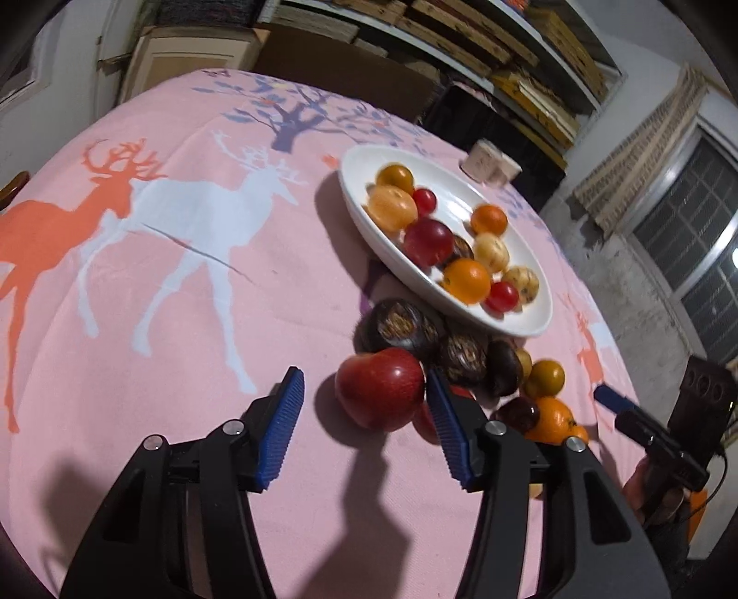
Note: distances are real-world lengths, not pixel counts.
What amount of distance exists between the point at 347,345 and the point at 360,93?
53.24 inches

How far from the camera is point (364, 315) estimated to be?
0.584 ft

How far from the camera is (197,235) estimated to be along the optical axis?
0.494 ft

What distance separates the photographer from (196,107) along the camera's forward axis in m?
0.241

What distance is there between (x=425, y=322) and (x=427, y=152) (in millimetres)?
459

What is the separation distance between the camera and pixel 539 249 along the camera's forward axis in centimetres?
46.0

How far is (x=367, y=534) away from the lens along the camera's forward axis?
3.83 inches

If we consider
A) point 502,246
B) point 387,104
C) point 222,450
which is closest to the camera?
point 222,450

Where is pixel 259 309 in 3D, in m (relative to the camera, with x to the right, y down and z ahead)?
(-0.056, 0.003, 0.145)

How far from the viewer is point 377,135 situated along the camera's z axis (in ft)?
1.422

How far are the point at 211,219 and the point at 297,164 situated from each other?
12.8 cm

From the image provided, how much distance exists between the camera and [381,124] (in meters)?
0.489

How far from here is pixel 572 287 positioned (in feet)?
1.467

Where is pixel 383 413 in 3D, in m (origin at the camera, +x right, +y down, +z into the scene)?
(0.008, 0.045, 0.110)

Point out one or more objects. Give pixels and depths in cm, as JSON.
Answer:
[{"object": "red apple", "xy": [380, 390], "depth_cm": 11.0}]

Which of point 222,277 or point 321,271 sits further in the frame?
point 321,271

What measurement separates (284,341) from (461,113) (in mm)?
1444

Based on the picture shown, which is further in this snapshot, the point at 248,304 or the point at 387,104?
the point at 387,104
